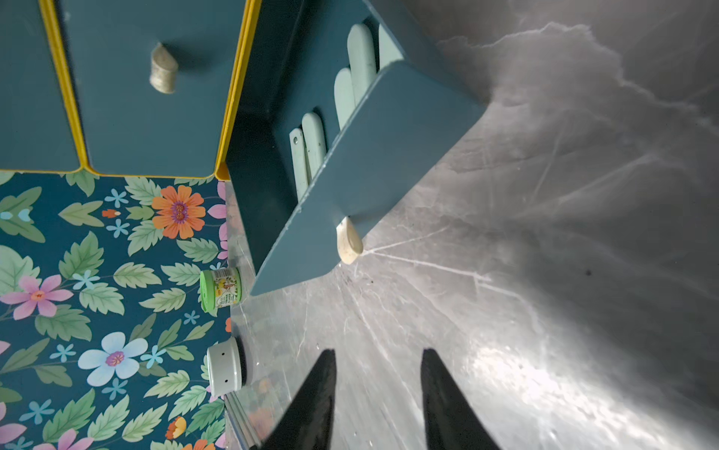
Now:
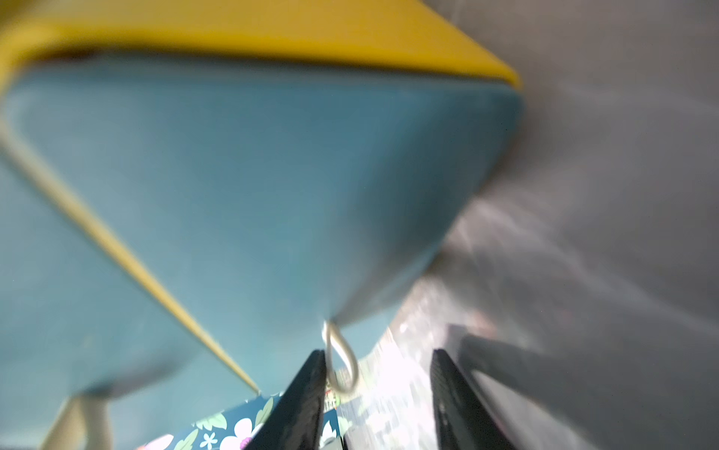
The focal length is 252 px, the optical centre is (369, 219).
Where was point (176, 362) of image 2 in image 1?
[218, 56]
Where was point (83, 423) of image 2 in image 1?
[169, 58]
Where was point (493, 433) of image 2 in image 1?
on the gripper
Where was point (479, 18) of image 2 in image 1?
out of view
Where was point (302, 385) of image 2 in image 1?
on the gripper
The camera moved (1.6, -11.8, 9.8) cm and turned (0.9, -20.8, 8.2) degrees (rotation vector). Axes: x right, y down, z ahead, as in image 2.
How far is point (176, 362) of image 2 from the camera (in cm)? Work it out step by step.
In image 1: (218, 56)
Lens distortion: small, but non-square pixels can throw off triangulation
Depth ≈ 7.7 cm
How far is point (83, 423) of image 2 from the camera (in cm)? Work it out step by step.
In image 1: (169, 58)
Lens distortion: small, but non-square pixels can throw off triangulation
Depth ≈ 7.0 cm
